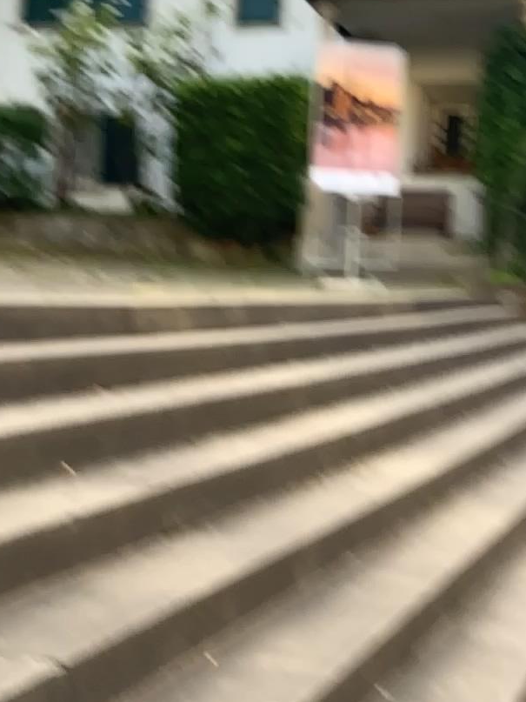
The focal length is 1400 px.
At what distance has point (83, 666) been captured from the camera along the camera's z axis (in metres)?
2.83

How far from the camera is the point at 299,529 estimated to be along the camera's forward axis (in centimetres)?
437

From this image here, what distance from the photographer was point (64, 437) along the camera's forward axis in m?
4.07

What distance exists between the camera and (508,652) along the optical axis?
4.15 metres

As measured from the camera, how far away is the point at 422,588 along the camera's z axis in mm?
4340

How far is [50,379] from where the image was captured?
4600mm
